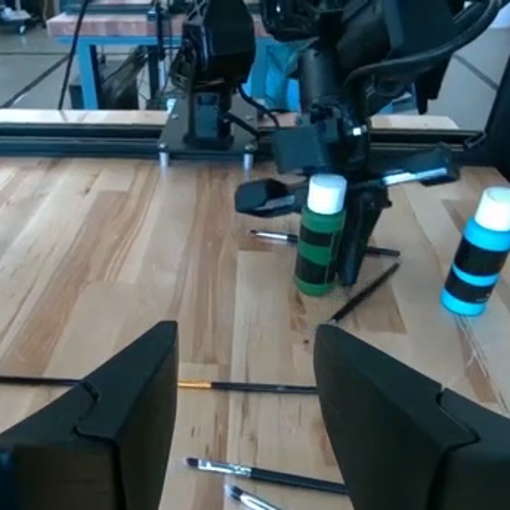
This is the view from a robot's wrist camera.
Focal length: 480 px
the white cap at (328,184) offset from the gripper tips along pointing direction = 26.2 centimetres
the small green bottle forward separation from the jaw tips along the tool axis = 26.0 centimetres
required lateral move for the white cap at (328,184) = right
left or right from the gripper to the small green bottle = right
